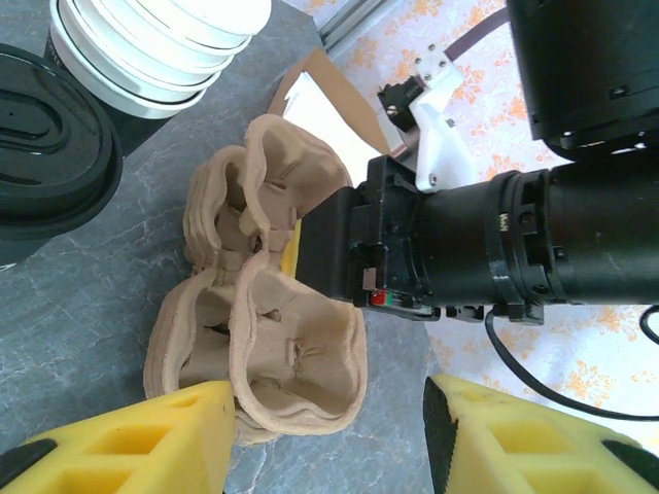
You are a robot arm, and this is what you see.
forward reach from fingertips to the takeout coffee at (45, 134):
3.9 in
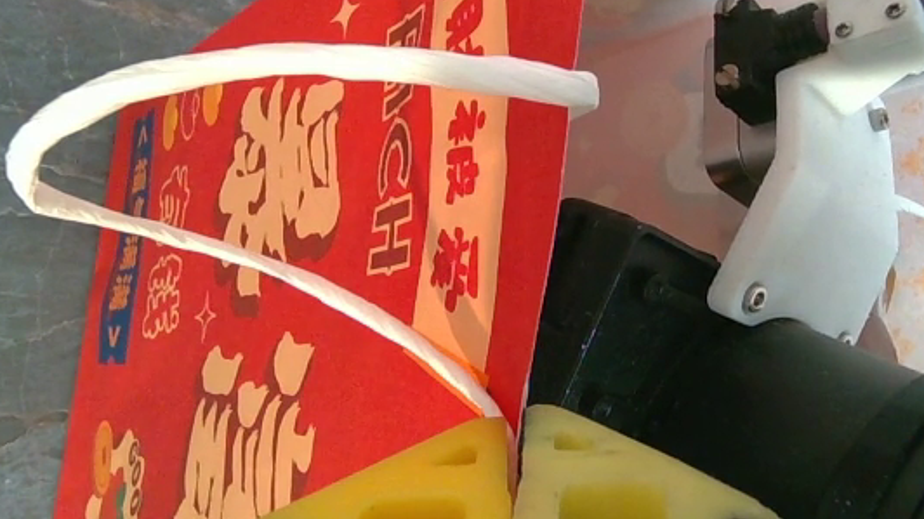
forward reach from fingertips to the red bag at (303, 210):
2.8 in
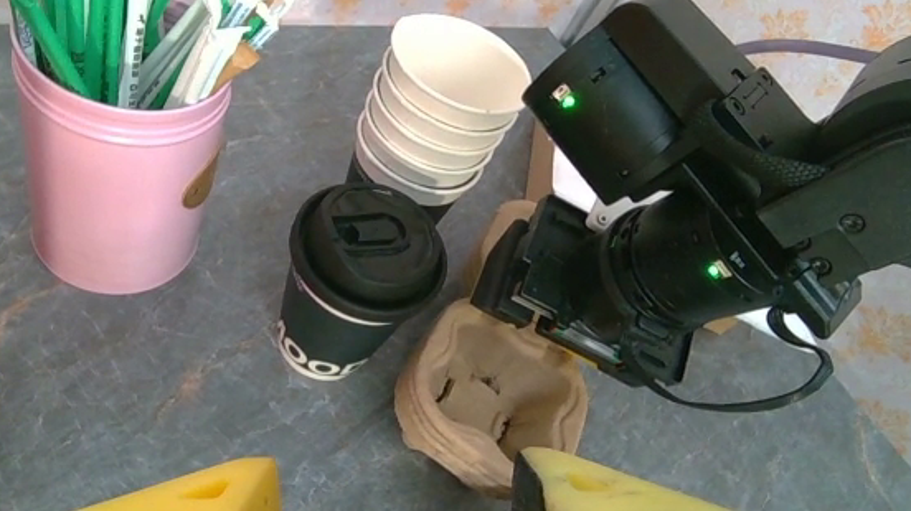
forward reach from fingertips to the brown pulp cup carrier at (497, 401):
10.4 in
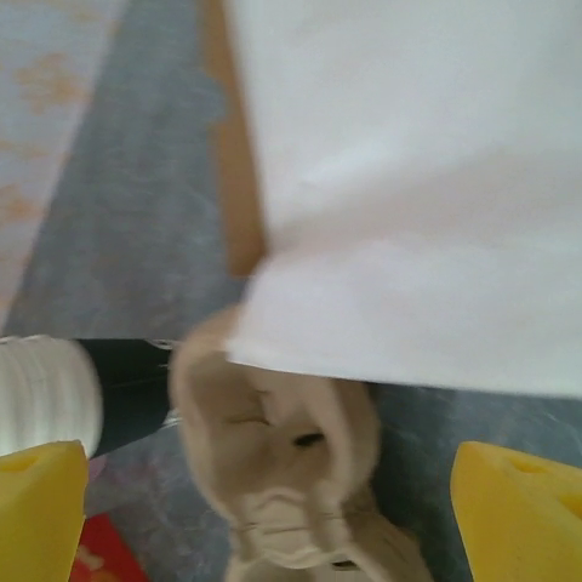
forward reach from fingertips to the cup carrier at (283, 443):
5.3 in
